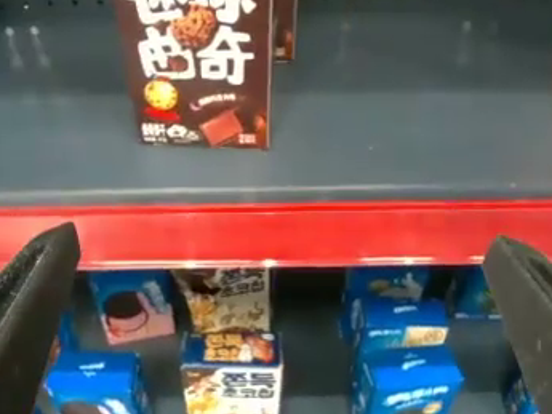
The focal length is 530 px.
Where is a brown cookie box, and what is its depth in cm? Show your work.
Location: (196, 27)
Opposite edges: (125, 65), (271, 65)
Apparent size = 271 - 125 = 146 px
Real size ~ 9.0 cm
Depth = focal length * real size / apparent size = 530 * 9.0 / 146 = 32.7 cm
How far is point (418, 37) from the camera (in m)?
0.489
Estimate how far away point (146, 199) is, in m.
0.328
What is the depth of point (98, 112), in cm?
39.8
